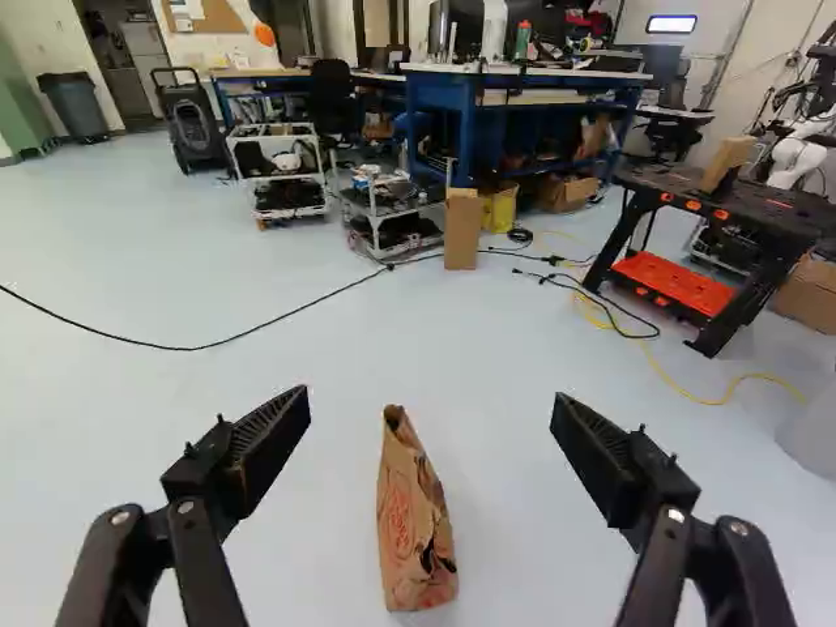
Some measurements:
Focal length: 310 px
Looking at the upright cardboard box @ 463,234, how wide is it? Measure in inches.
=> It's about 8.3 inches across.
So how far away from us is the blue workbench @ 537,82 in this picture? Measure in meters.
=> It's roughly 1.795 meters from the lens.
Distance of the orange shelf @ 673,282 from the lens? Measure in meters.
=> I'd estimate 1.606 meters.
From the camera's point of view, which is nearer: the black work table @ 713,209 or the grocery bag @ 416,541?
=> the grocery bag
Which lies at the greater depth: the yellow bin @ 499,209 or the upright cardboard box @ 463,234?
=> Looks like the yellow bin.
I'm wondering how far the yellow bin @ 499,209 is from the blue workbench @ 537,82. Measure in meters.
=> Around 0.741 meters, point to point.
